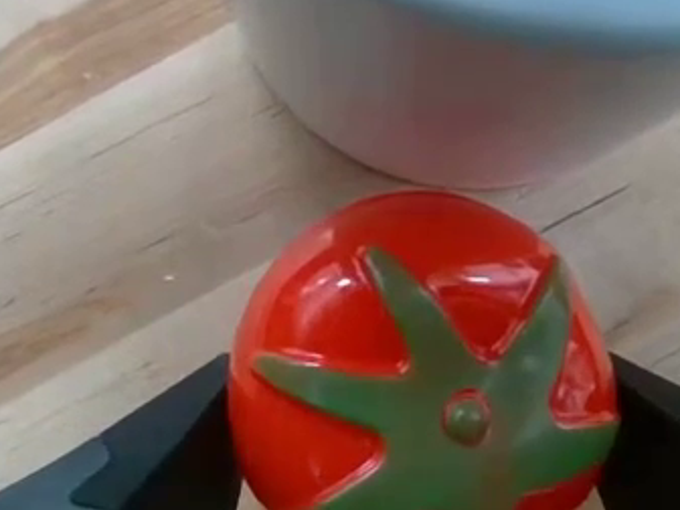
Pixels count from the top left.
**Question:** between point (219, 243) and point (395, 351) which is further from camera
**Answer:** point (219, 243)

**Question:** Please compare point (328, 393) and point (86, 53) and say which is nearer to the camera.
**Answer:** point (328, 393)

**Question:** Could you estimate how far point (274, 456) is from the camera?
**Answer:** 7.9 centimeters

**Question:** Between point (328, 393) and point (274, 456), what's the distance?
**Answer:** 1.1 centimeters

**Question:** Depth ordering question: point (31, 136) in front of point (401, 430) relative to the camera? Return a boolean.
**Answer:** false

**Question:** Now find how far point (401, 430) is from point (395, 351).
**Answer:** 0.9 centimeters

**Question:** Report the point-to-point distance between point (219, 243) and point (31, 136).
**Answer:** 4.3 centimeters

